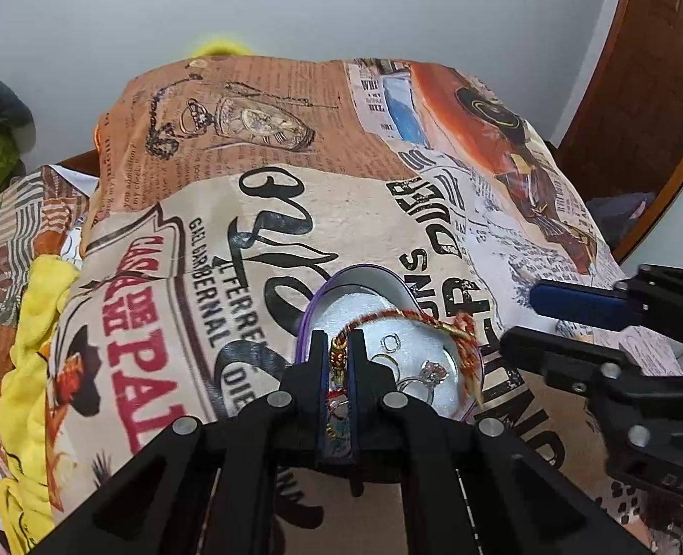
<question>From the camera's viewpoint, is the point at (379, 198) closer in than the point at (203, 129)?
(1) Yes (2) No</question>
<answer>1</answer>
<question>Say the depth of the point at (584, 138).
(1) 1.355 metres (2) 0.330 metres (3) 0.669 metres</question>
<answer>1</answer>
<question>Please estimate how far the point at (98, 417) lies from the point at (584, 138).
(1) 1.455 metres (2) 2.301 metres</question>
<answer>2</answer>
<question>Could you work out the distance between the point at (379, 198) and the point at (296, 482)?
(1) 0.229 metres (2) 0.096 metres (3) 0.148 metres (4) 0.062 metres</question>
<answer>1</answer>
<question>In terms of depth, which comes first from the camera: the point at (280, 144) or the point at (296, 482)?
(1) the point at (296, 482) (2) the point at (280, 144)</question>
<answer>1</answer>
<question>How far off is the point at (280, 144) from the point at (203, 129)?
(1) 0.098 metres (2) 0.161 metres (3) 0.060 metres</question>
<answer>1</answer>
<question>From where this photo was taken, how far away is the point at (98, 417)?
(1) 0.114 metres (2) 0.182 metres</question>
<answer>1</answer>
